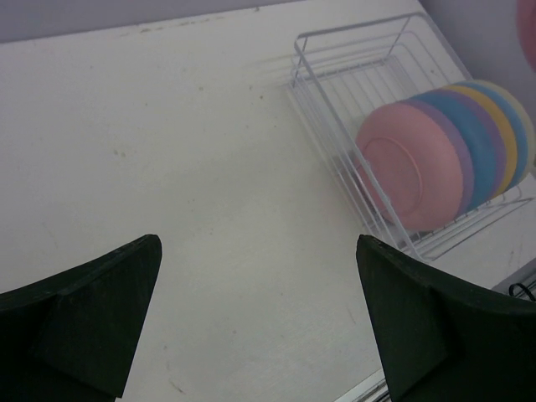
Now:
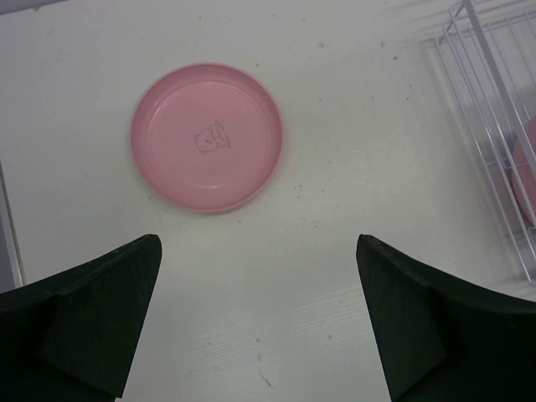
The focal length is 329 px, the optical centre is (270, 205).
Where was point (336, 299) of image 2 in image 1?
[235, 295]
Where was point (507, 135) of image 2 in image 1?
[351, 150]
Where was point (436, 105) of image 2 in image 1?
[297, 130]
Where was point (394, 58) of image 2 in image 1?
[261, 97]
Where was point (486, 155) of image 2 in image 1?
[339, 165]
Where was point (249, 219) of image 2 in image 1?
hidden
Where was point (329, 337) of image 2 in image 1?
[233, 330]
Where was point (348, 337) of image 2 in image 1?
[251, 328]
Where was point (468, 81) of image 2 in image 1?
[317, 113]
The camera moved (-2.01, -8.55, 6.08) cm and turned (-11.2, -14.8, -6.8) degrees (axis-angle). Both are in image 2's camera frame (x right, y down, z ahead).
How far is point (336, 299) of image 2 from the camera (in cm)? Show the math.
In image 1: (235, 295)
Lens distortion: small
Without the rotation = (235, 295) rotated by (11.2, 14.8, 6.8) degrees = (314, 229)
Disparity in y = 229 - 299 = -70 px
Pixels from centre = 229 - 205 = 24 px
Depth = (focal length * move down - pixels from centre * move ahead) / disparity = (329 * (-8.55) - 24 * 6.08) / (-70) = (-2812.95 - 145.92) / (-70) = -2958.87 / (-70) = 42.3 cm
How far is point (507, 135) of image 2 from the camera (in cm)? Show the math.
In image 1: (351, 150)
Lens distortion: small
Without the rotation = (351, 150) rotated by (11.2, 14.8, 6.8) degrees = (469, 88)
Disparity in y = 88 - 135 = -47 px
Pixels from centre = 88 - 205 = -117 px
Depth = (focal length * move down - pixels from centre * move ahead) / disparity = (329 * (-8.55) - (-117) * 6.08) / (-47) = (-2812.95 - (-711.36)) / (-47) = -2101.59 / (-47) = 44.7 cm
